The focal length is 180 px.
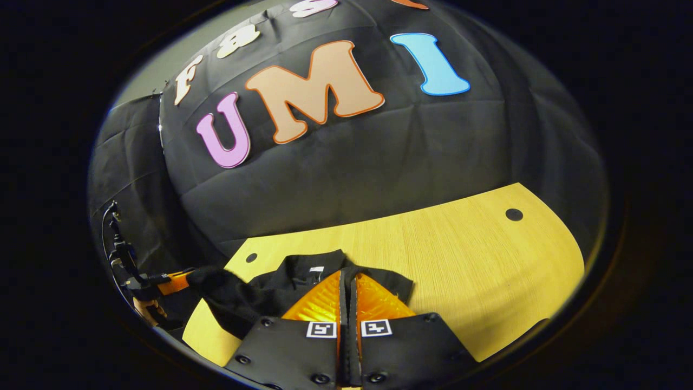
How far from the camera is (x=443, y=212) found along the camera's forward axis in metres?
0.465

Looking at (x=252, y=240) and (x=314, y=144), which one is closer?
(x=314, y=144)

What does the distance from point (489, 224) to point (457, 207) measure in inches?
5.03

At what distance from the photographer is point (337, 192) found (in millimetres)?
580

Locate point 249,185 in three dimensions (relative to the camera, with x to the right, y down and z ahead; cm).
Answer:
(-35.5, -11.5, 61.1)

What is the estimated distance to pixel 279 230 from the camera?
28.10 inches

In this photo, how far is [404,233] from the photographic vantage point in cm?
45.7

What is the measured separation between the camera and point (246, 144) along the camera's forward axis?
1.716ft

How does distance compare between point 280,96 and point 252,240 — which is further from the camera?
point 252,240

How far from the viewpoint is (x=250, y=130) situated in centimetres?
49.1

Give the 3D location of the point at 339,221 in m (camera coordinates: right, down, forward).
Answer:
(-0.011, 0.040, 0.644)

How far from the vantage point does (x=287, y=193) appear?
1.995 ft

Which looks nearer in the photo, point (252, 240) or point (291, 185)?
point (291, 185)

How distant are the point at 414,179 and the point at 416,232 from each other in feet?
0.627

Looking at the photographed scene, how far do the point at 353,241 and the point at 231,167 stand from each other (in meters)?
0.553

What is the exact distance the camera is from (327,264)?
1.411 feet

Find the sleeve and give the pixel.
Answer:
(216, 284)

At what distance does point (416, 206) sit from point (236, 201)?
70.8cm
